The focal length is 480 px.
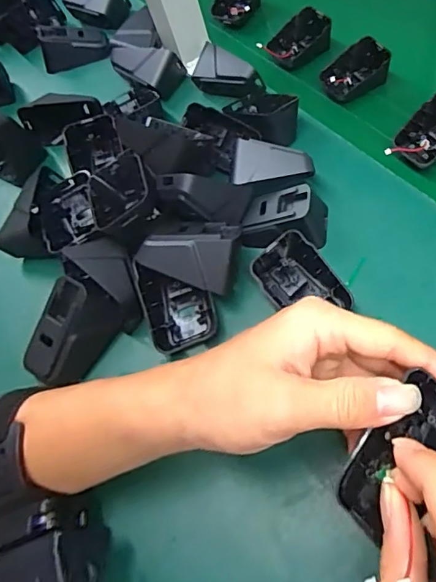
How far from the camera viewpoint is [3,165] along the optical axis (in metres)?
0.48

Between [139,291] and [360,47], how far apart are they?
318 millimetres

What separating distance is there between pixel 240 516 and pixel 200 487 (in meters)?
0.03

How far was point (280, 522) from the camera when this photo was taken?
1.072 ft

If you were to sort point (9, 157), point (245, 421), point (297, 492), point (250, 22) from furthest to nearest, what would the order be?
point (250, 22), point (9, 157), point (297, 492), point (245, 421)

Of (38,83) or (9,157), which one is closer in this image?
(9,157)

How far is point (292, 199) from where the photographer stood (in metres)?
0.38

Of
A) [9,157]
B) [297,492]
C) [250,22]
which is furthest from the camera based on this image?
[250,22]

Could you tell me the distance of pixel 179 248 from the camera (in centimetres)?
35.5

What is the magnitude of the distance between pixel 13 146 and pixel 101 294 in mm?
203

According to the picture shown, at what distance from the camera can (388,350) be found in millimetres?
256

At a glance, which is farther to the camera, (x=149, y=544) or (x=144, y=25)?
(x=144, y=25)

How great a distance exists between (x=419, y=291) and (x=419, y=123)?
16.2 cm

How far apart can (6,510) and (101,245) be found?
15.9cm

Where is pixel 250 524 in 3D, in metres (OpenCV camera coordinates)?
(0.026, 0.122, 0.332)

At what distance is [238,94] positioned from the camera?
18.22 inches

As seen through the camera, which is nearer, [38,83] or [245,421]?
[245,421]

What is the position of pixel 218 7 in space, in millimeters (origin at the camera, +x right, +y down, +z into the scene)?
(-6, -337, 525)

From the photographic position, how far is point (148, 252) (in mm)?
359

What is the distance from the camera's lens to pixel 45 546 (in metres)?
0.30

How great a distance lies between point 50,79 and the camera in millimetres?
538

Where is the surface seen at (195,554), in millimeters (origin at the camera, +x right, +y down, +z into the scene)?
(-4, 133, 333)

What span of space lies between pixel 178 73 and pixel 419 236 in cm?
30.7
